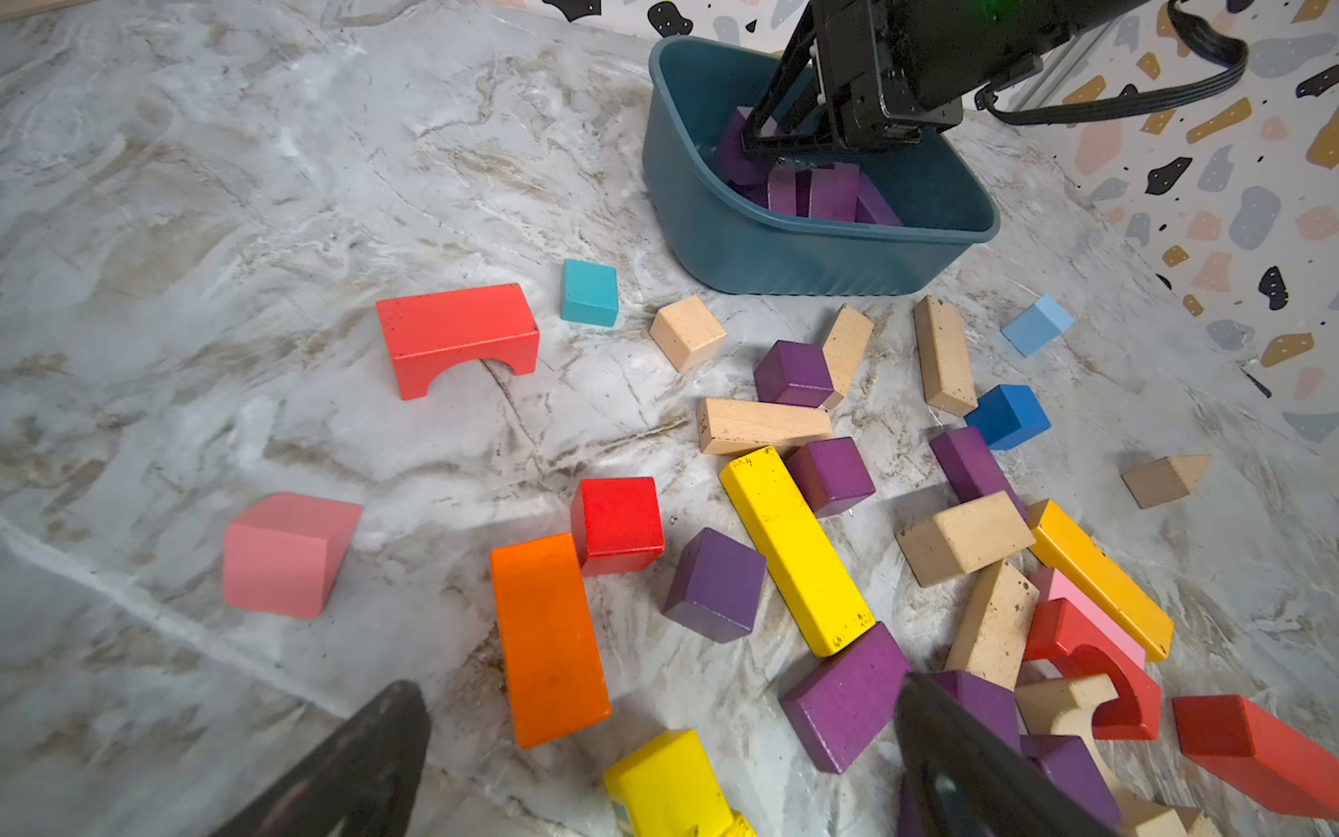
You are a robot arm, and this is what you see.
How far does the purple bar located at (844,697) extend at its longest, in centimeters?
5.8 centimeters
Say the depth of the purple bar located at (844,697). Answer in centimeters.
18.9 centimeters
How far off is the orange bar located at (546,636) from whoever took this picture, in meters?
0.153 meters
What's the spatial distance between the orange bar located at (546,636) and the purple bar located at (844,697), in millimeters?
123 millimeters
